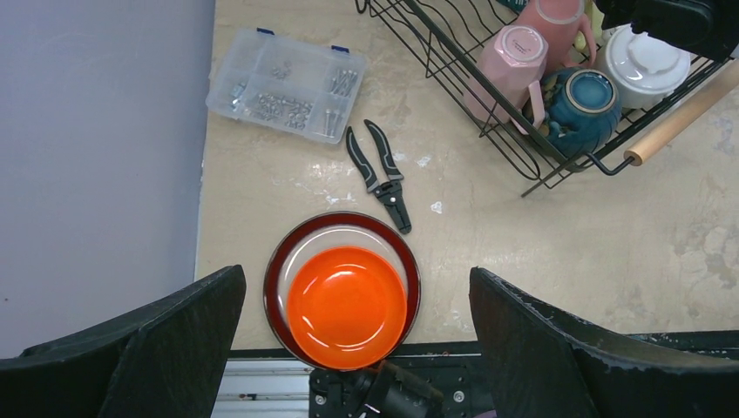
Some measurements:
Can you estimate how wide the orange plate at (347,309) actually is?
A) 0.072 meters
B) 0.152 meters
B) 0.152 meters
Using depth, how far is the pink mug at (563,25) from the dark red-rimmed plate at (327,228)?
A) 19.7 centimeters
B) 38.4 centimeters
B) 38.4 centimeters
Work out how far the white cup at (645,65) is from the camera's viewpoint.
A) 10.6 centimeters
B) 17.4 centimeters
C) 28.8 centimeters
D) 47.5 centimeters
D) 47.5 centimeters
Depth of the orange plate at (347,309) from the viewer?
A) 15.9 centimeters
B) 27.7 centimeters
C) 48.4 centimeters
C) 48.4 centimeters
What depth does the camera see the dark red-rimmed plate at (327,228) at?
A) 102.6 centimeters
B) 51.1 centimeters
B) 51.1 centimeters
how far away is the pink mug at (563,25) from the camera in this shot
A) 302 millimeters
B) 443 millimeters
B) 443 millimeters
